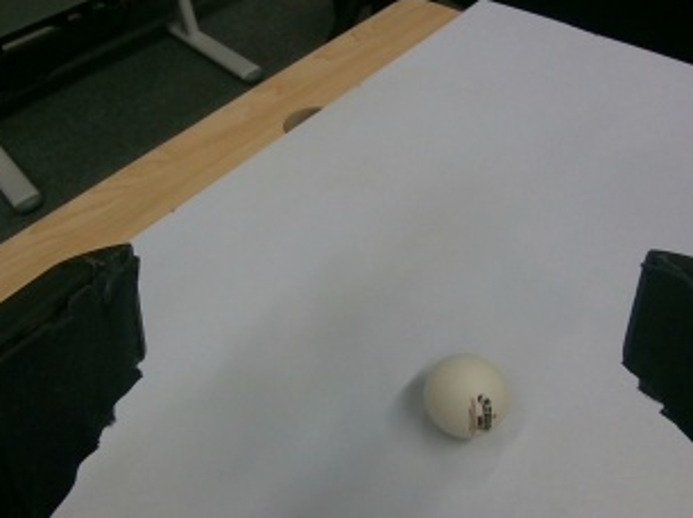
- Verify: width of the ball > 70 millimetres? Reply YES or NO.
= NO
